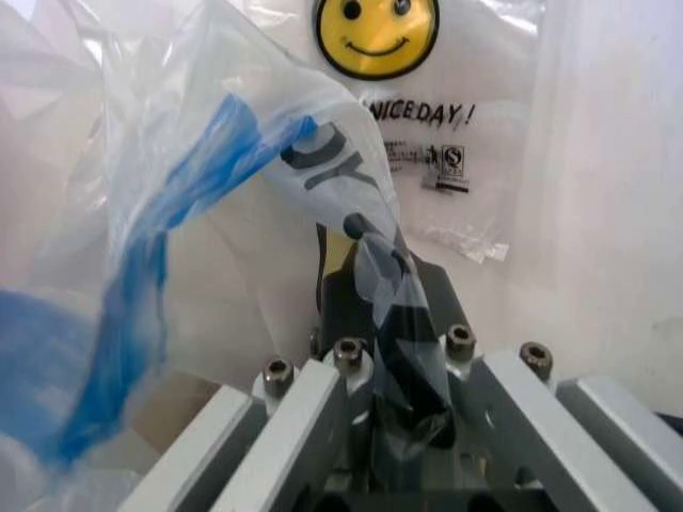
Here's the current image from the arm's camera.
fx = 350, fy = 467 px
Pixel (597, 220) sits 370 mm from the camera.
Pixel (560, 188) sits 369 mm from the camera.
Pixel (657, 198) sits 344 mm from the camera.
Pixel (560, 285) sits 413 mm from the camera.
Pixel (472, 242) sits 411 mm from the camera.
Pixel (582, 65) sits 320 mm from the camera.
